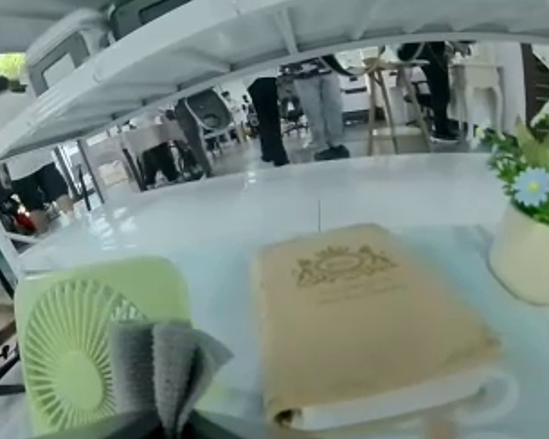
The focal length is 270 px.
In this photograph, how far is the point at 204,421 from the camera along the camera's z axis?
75 mm

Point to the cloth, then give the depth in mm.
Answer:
(159, 353), 84 mm

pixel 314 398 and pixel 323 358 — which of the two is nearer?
pixel 314 398

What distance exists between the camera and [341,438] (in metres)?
0.152

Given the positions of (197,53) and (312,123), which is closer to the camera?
(197,53)

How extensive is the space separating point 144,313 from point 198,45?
0.642 meters

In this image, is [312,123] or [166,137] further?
[312,123]

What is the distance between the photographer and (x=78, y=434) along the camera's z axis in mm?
49

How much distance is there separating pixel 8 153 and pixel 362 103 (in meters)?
5.136

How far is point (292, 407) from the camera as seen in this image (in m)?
0.138

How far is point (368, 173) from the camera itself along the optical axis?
78.3 centimetres

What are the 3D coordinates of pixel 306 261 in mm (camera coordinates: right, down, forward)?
(34, 43, 289)

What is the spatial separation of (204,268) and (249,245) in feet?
0.297

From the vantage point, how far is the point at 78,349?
10.8cm

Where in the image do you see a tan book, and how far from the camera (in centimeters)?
[359,315], 20.5 centimeters

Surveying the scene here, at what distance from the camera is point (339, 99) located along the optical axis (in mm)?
2835

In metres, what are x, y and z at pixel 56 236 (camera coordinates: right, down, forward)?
(-0.792, 0.033, 0.786)

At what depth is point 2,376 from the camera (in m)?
0.729

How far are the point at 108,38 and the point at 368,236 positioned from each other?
0.740m
